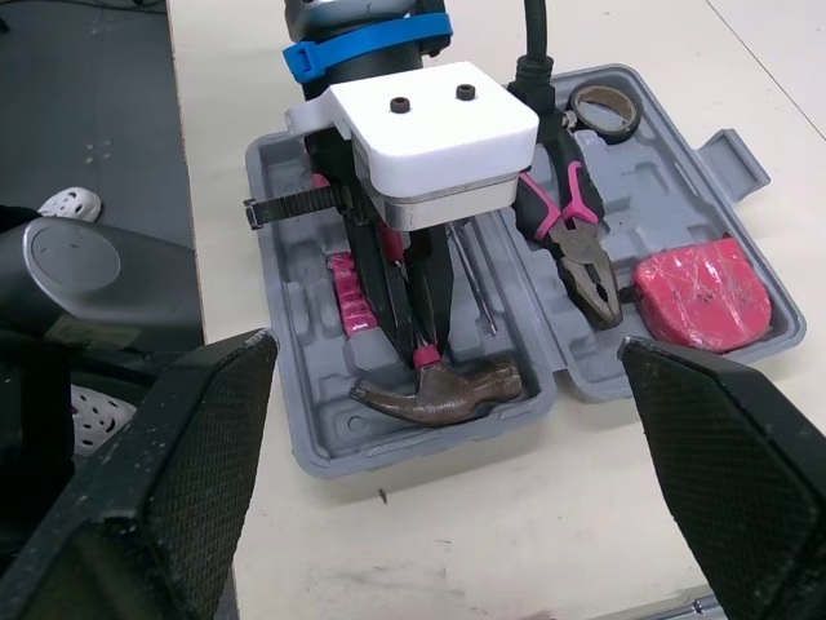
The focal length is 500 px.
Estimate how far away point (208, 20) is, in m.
0.365
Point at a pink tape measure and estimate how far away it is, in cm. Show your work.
Pixel: (704, 295)
Endpoints: (640, 315), (763, 284)
Size in the image = sqrt((763 - 640)^2 + (315 - 284)^2) = 127 px
Physical size ≈ 6.0 cm
Depth = focal length * physical size / size in the image = 500 * 6.0 / 127 = 23.6 cm
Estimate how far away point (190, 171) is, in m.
0.305
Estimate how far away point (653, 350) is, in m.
0.091
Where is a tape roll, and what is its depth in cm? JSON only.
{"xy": [604, 111], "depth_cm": 30.5}
